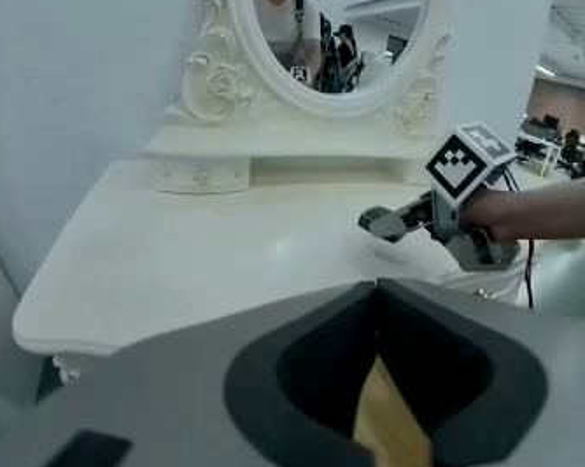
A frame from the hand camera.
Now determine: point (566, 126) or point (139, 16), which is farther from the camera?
point (566, 126)

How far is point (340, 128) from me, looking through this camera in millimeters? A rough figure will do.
601 mm

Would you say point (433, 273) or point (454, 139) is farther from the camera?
point (433, 273)

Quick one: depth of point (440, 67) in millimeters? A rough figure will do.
542 mm

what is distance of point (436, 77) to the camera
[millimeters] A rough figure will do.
560 mm

